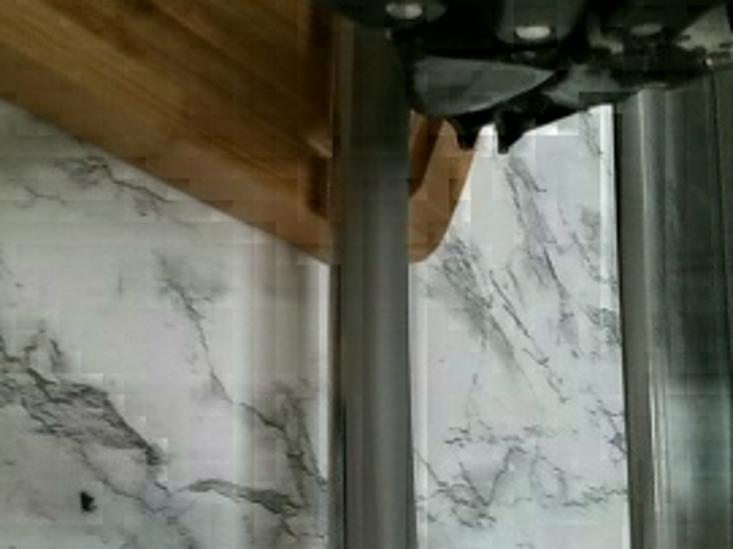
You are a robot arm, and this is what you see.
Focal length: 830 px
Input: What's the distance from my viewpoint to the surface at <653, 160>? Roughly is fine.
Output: 0.33 metres.
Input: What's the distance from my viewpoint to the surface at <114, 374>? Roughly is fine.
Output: 0.17 metres.
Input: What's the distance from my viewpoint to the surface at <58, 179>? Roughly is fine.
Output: 0.17 metres.
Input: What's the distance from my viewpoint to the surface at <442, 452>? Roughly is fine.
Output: 0.24 metres.
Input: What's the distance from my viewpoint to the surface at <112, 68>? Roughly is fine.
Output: 0.16 metres.
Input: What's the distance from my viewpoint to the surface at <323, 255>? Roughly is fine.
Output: 0.21 metres.
